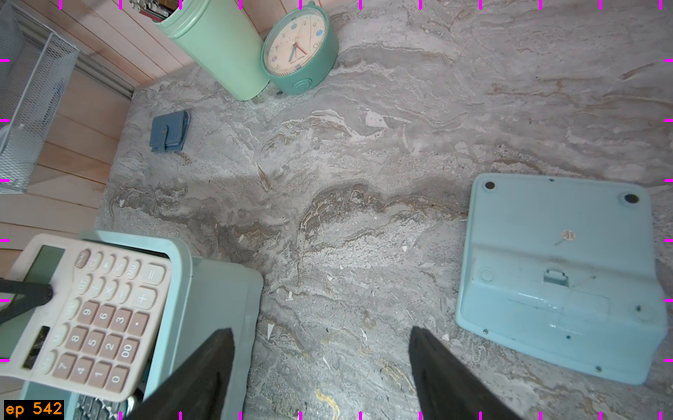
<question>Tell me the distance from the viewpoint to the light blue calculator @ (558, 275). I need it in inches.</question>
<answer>7.3 inches.</answer>
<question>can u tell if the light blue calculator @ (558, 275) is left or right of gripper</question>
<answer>Right.</answer>
